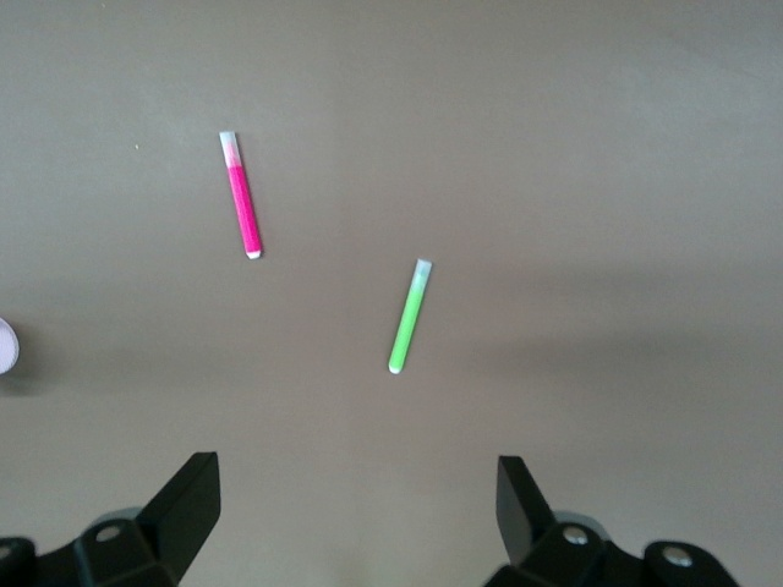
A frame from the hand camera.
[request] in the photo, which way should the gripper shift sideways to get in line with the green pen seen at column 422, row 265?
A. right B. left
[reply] A
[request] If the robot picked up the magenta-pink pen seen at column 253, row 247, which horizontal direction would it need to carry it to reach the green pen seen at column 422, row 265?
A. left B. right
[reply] B
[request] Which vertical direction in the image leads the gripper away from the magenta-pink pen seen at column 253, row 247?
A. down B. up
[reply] A
